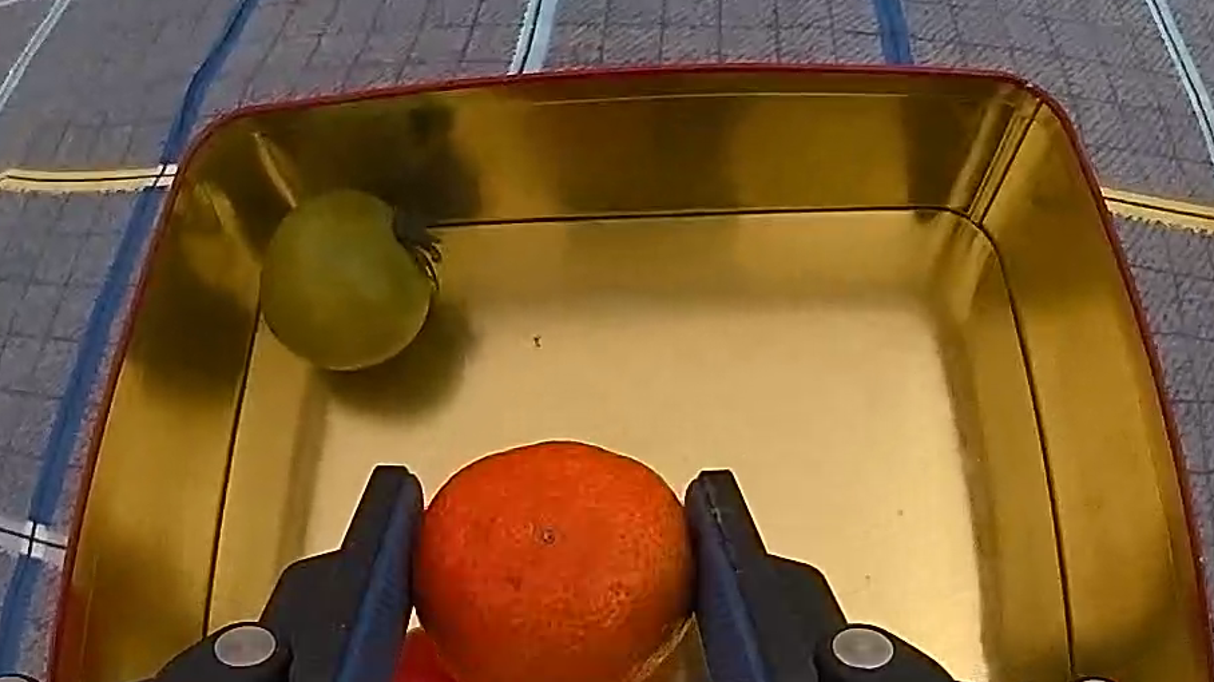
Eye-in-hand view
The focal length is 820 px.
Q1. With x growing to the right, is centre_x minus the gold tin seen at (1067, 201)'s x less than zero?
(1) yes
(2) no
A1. 1

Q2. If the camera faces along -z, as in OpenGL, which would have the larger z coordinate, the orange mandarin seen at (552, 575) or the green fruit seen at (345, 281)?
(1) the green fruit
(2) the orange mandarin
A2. 2

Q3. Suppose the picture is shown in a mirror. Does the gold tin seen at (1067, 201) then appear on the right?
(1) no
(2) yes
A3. 1

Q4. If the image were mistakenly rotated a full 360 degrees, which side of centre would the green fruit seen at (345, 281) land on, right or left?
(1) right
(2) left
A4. 2

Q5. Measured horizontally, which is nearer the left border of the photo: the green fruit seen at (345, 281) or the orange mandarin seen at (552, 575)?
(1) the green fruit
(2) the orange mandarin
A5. 1

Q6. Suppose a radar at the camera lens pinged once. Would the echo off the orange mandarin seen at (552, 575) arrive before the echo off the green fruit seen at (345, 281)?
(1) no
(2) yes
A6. 2

